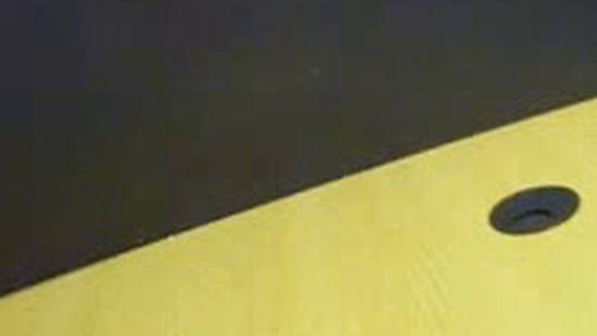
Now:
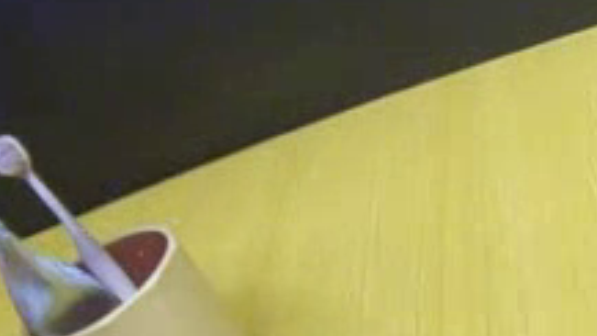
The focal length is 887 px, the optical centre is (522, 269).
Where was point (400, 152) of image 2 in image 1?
[202, 294]
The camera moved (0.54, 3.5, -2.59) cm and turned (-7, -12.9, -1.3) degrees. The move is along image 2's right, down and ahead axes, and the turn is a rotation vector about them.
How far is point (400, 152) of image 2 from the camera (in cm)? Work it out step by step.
Match in image 1: (202, 294)
Lens distortion: too large to triangulate
Depth ≈ 55.6 cm
